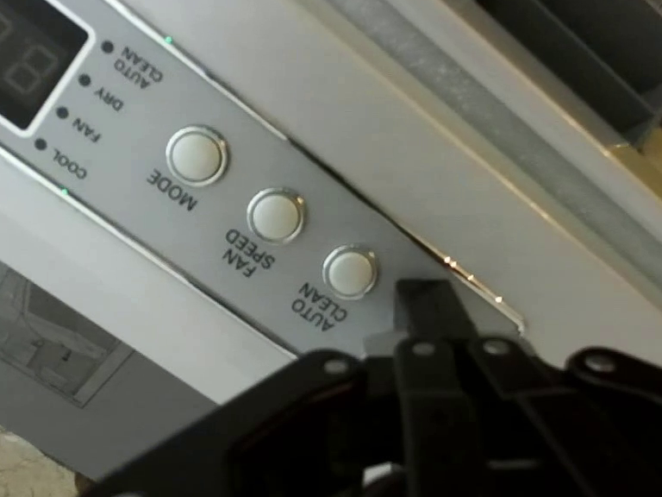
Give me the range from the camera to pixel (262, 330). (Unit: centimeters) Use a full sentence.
Pixel (262, 330) has a depth from the camera of 17.6cm.

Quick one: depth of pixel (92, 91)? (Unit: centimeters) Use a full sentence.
Pixel (92, 91) sits 15.3cm from the camera.

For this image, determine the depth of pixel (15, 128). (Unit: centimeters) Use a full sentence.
Relative to the camera, pixel (15, 128) sits at a depth of 15.4cm.

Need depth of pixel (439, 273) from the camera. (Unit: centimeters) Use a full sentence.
Along the camera's viewing axis, pixel (439, 273) is 17.4cm out.

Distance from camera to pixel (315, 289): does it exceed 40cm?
No.

